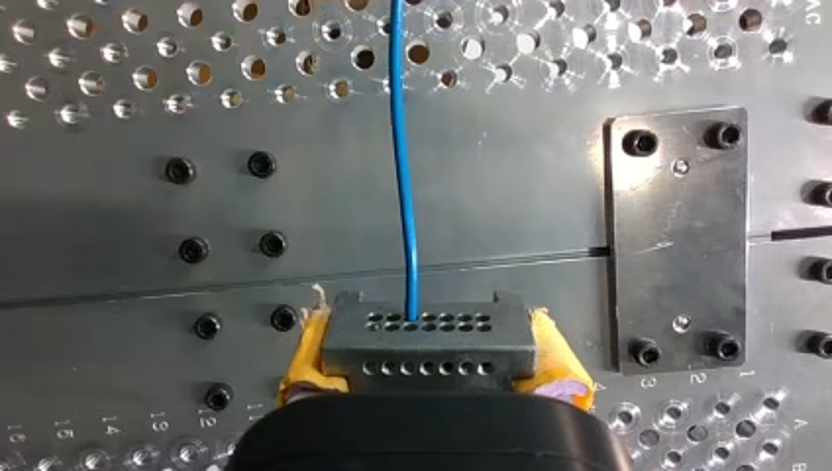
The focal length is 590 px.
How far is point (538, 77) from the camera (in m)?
0.217
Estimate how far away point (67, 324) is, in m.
0.235
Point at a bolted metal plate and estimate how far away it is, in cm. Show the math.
Location: (677, 177)
Edges: (676, 114), (685, 369)
Apparent span = √((685 - 676)² + (369 - 114)²) = 255 px
Actual span ≈ 9.9 cm
Depth = focal length · actual span / apparent span = 590 · 9.9 / 255 = 22.9 cm
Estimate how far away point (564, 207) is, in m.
0.227
